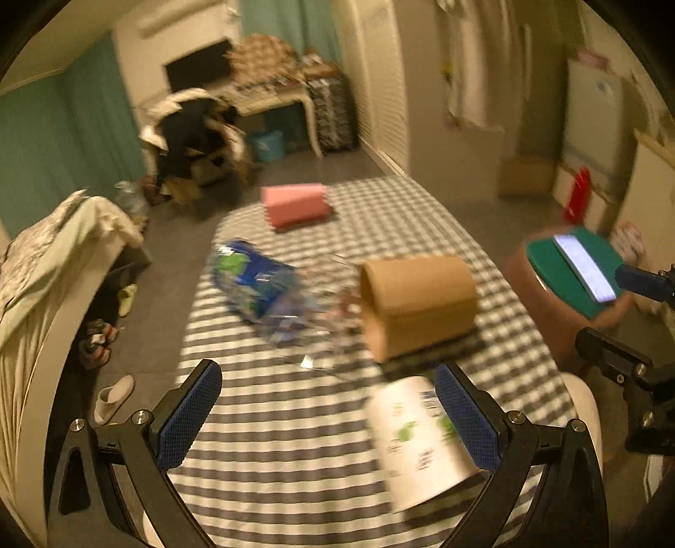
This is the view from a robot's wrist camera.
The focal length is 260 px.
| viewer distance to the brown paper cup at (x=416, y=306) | 17 cm. |
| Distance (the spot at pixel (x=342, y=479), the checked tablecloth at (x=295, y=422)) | 6 cm. |
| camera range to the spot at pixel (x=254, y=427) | 19 cm. |
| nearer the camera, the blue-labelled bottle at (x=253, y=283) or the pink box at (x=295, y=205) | The blue-labelled bottle. |
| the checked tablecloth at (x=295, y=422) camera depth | 20 cm. |
